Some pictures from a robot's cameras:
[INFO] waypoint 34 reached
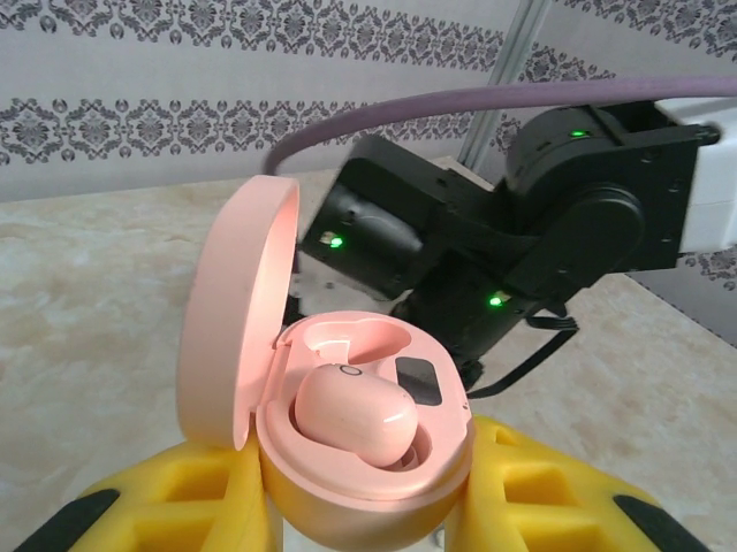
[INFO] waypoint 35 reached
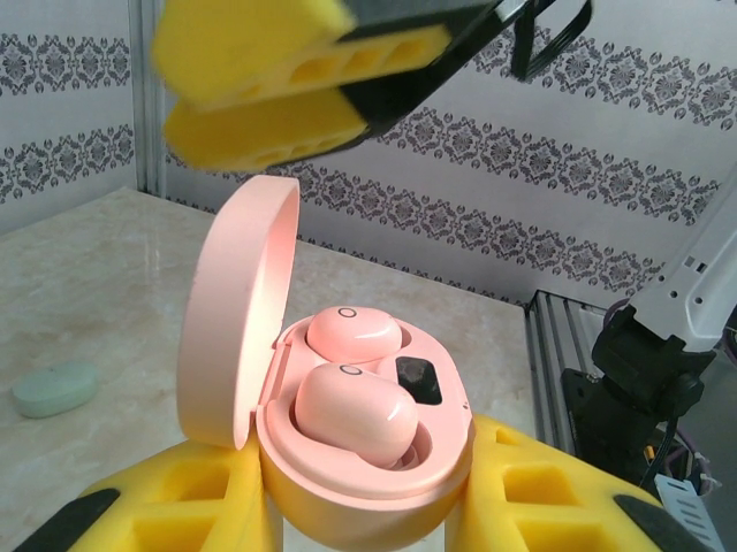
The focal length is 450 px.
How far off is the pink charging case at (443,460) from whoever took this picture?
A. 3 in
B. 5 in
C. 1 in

A. 3 in

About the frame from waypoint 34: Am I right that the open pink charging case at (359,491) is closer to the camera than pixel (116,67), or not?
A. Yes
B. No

A. Yes

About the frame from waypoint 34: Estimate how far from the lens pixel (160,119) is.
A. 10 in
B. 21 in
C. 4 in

B. 21 in

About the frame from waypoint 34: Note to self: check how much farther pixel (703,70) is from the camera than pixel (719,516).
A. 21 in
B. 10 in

B. 10 in

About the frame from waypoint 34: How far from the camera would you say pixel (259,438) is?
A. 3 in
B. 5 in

A. 3 in

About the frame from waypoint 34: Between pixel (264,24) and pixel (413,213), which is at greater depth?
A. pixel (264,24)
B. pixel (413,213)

A. pixel (264,24)

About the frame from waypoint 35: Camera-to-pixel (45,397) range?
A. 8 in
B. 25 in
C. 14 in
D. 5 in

C. 14 in

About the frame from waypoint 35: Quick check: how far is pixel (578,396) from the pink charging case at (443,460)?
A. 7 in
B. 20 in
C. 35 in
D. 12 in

B. 20 in

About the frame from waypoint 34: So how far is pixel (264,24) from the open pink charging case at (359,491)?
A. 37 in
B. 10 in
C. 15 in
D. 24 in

D. 24 in

